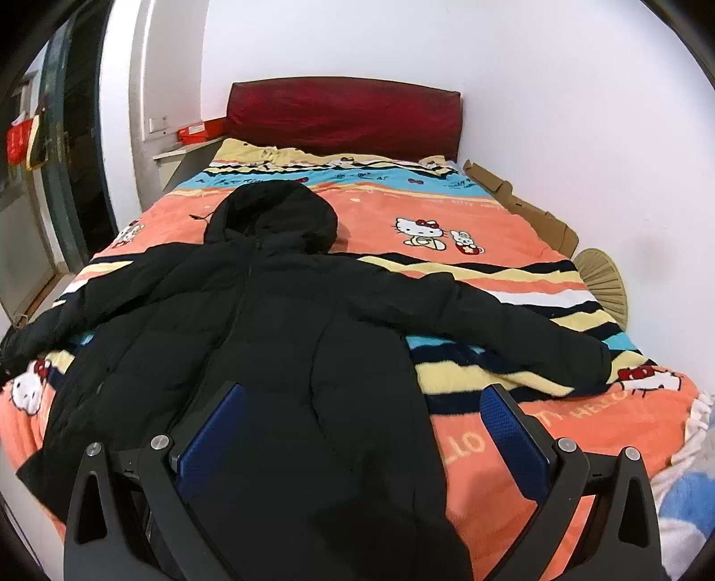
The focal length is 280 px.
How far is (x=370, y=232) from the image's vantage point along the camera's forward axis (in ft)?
2.33

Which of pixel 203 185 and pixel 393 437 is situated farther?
pixel 203 185

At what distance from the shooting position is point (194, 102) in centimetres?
118.2

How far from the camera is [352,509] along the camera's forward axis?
0.504 ft

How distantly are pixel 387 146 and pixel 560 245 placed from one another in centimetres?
116.5

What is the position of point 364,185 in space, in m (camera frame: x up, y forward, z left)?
(0.482, 1.048, -0.003)

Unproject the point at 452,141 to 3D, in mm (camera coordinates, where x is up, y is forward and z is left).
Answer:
(1023, 1446, -556)

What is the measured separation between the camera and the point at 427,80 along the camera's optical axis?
1264 mm

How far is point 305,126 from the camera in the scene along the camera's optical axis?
133.8 cm

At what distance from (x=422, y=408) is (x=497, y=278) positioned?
0.41 metres

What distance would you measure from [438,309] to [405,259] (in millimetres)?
240

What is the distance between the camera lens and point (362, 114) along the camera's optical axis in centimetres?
132.6

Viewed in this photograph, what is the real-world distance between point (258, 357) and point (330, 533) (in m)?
0.22

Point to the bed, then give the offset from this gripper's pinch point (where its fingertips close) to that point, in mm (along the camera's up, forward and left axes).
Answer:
(491, 231), offset (266, 660, -406)

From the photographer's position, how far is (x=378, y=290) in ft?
1.40

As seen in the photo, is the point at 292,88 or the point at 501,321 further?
the point at 292,88

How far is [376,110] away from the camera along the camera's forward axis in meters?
1.32

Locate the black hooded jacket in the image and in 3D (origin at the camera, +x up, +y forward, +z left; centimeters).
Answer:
(267, 339), at (-4.6, 33.6, 12.4)

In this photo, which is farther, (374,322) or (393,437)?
(374,322)
